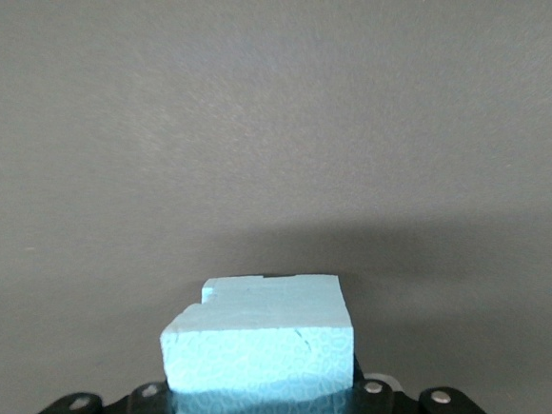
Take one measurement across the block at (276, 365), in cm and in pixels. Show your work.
Actual size ≈ 5.9 cm
Edge pixels: (165, 367), (353, 364)
Size in the image = √((353 - 165)² + (367 - 364)²) = 188 px
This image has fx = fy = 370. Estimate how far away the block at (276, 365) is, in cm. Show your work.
Depth = focal length · actual size / size in the image = 370 · 5.9 / 188 = 11.6 cm
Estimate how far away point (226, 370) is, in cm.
11.6
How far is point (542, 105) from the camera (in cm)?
17.3
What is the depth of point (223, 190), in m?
0.180
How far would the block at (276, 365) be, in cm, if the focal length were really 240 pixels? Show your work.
Depth = focal length · actual size / size in the image = 240 · 5.9 / 188 = 7.5 cm
